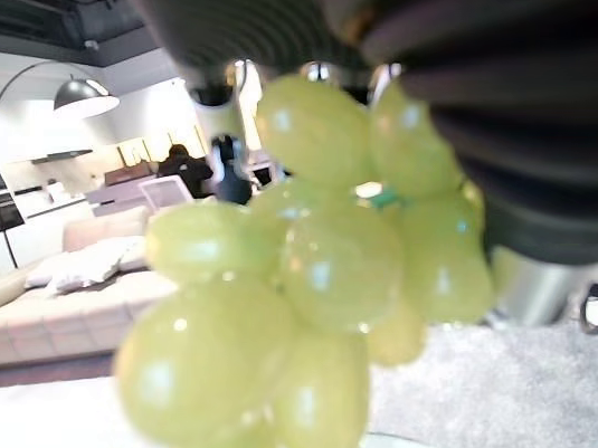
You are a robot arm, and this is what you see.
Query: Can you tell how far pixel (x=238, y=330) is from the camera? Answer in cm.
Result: Around 6.8 cm.
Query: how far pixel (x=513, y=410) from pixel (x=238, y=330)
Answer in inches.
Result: Straight line: 51.4 in.
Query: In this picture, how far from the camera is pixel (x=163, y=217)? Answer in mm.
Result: About 90 mm from the camera.
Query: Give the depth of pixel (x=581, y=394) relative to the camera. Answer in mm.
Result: Close to 1028 mm.
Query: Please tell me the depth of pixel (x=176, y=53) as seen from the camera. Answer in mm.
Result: About 82 mm.
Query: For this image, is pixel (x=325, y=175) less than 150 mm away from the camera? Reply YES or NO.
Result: YES
